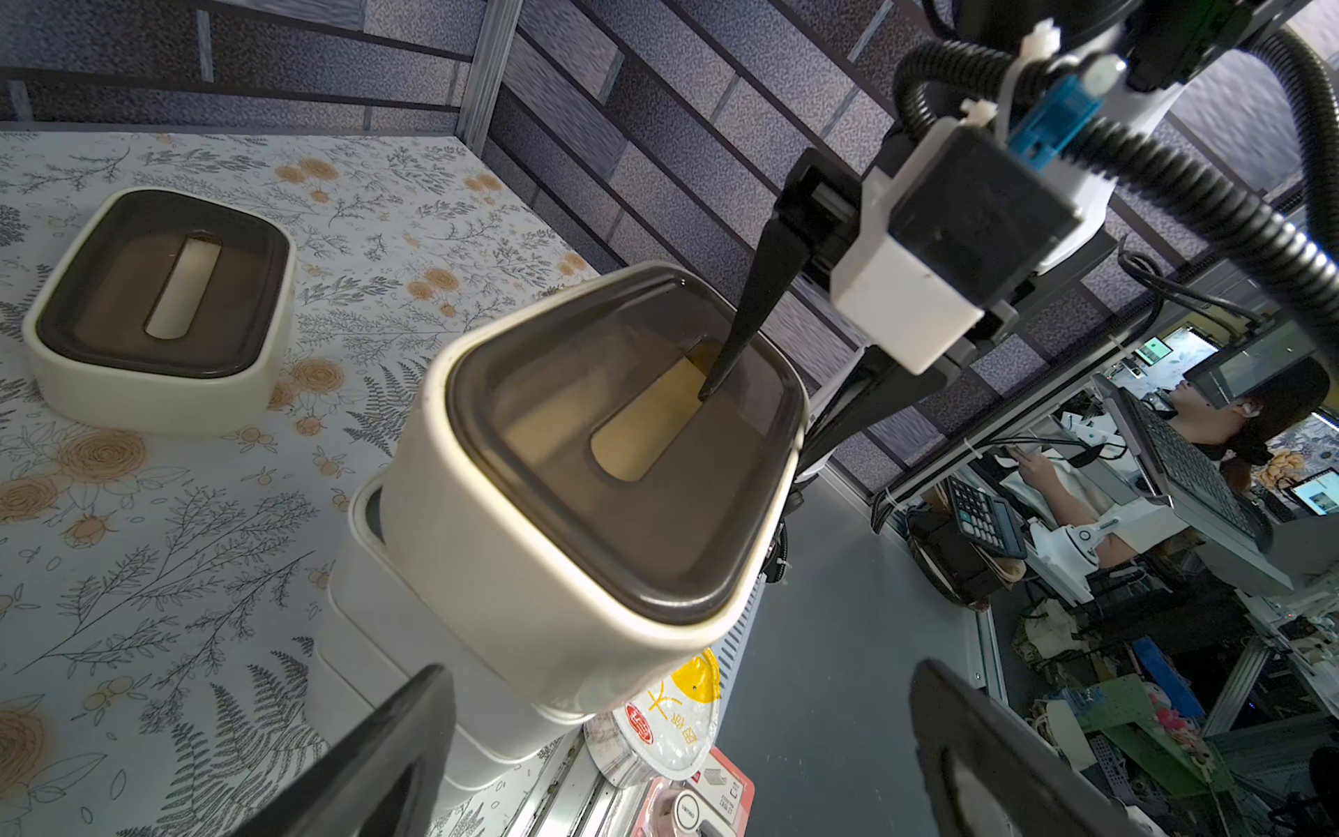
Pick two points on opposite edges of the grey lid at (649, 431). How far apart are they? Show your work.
Actual span ≈ 10.7 cm
Endpoints: (531, 319), (760, 536)
Span in pixels = √((760 − 531)² + (536 − 319)²) = 315 px
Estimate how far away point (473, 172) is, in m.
0.802
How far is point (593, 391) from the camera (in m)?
0.172
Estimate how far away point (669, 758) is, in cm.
31.7
